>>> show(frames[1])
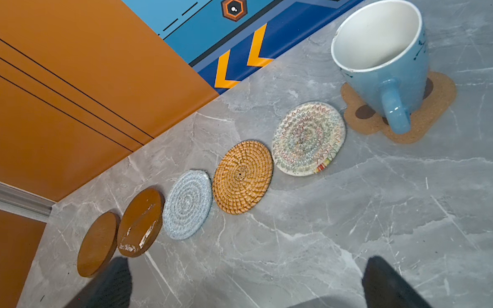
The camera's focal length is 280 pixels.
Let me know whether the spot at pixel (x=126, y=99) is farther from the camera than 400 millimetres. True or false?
True.
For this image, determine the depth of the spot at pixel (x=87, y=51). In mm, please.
480 millimetres.
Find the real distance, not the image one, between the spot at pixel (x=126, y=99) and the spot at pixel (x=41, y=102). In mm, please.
161 millimetres.
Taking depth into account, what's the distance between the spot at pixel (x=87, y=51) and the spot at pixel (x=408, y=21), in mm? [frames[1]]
495 millimetres.
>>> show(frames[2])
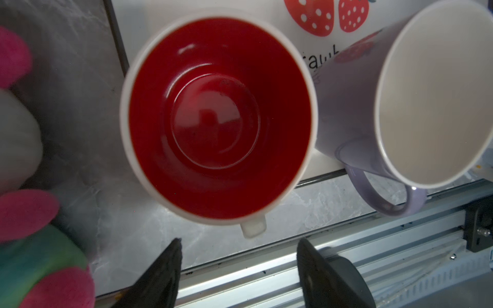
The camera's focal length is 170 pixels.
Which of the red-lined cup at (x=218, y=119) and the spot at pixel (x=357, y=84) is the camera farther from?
The red-lined cup at (x=218, y=119).
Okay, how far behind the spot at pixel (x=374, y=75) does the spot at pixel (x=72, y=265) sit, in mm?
45 millimetres.
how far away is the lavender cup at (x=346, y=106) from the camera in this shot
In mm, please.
97 millimetres.
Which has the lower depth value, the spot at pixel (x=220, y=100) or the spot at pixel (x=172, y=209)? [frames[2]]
The spot at pixel (x=172, y=209).
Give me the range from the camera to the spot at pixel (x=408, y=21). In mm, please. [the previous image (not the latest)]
245 millimetres.
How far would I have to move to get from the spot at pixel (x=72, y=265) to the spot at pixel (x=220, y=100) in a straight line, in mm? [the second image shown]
157 millimetres.
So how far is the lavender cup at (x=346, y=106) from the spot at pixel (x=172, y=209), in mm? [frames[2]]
104 millimetres.
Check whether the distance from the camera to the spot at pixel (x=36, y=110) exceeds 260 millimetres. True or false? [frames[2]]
False.
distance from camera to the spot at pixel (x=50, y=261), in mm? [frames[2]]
116 millimetres.
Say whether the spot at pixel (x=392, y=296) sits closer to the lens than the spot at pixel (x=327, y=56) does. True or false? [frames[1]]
True.
